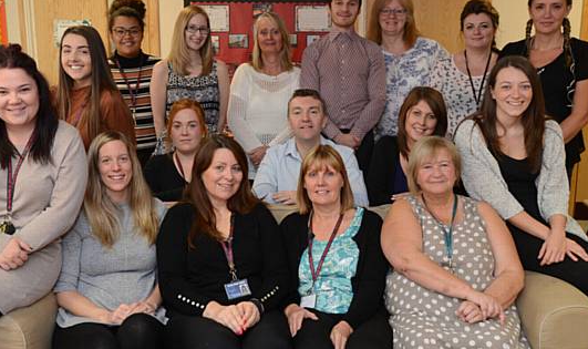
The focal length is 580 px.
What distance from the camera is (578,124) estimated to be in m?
3.13

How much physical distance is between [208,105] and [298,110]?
0.71 metres

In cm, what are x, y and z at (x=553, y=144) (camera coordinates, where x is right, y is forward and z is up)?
(115, 263, 13)

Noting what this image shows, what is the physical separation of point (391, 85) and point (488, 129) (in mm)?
943

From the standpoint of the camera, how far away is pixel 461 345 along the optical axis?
2.08 metres

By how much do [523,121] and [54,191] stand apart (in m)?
2.02

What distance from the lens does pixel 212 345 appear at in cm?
205

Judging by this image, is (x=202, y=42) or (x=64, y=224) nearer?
(x=64, y=224)

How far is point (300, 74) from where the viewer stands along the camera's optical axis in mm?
3528

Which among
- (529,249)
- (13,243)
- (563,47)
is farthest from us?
(563,47)

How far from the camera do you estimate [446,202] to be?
246 cm

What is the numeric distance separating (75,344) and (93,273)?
338 mm

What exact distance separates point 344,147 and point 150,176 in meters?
1.02

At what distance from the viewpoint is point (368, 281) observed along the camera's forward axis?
2359mm

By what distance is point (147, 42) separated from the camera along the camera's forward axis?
5.14 m

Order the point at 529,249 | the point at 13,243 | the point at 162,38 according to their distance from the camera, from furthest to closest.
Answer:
the point at 162,38 > the point at 529,249 > the point at 13,243

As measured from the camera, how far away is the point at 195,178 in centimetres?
245

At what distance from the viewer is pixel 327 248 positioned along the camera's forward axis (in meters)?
2.39

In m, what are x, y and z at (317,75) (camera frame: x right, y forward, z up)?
(0.14, 3.46, 0.58)

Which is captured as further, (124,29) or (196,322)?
(124,29)

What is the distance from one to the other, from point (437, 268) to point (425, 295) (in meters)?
0.11

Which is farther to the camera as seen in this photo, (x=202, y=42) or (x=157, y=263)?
(x=202, y=42)

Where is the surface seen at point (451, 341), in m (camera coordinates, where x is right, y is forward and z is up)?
(0.56, 2.09, -0.59)
